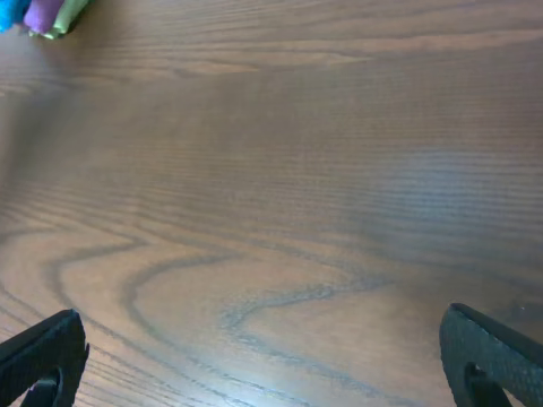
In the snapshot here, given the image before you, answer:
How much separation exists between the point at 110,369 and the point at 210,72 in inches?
10.98

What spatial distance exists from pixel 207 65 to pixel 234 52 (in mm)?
31

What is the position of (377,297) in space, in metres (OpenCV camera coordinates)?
(0.064, 0.057, 0.225)

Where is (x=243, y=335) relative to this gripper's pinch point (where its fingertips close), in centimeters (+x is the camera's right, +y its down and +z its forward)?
(-1.4, 5.3, 14.9)

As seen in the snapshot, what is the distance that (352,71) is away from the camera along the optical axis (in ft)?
0.995

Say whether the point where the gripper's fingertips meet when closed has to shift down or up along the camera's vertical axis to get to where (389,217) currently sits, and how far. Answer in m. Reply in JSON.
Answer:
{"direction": "up", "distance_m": 0.025}

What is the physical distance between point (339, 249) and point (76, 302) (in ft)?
0.741

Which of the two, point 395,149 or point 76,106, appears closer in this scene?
point 395,149

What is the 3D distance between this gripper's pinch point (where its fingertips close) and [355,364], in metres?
0.143

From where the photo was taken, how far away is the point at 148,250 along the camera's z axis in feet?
0.984

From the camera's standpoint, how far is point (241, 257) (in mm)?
269

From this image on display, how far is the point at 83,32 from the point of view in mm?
496

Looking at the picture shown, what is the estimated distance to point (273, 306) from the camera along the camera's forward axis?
0.245 meters

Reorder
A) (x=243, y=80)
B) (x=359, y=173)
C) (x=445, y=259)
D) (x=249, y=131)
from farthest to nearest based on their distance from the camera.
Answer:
(x=243, y=80)
(x=249, y=131)
(x=359, y=173)
(x=445, y=259)

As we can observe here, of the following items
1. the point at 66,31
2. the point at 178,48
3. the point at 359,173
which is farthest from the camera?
the point at 66,31

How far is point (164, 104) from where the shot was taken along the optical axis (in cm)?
36.9

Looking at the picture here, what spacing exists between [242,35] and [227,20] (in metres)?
0.035

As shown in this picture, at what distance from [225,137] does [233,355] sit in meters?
0.179

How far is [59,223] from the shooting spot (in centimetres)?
35.1

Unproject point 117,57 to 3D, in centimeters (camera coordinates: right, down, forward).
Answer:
(-18.9, -18.0, 43.9)

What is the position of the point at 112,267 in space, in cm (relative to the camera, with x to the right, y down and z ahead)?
(-13.5, 5.4, 30.6)

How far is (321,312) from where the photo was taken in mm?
233

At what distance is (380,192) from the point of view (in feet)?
0.829

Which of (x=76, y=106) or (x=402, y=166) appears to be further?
(x=76, y=106)

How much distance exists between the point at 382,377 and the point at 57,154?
1.278 ft

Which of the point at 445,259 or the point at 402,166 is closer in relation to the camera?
the point at 445,259

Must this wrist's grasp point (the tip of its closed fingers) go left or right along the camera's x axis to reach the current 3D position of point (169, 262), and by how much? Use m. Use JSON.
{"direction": "left", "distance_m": 0.077}
